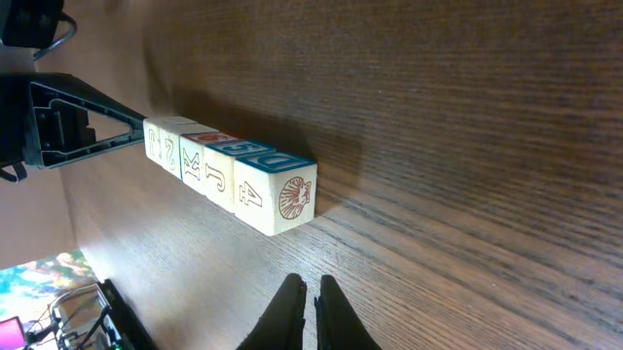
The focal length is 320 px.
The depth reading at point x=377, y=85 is 0.13 m.
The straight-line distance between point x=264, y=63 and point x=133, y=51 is 0.21 m.
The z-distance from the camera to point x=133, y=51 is 0.30 m.
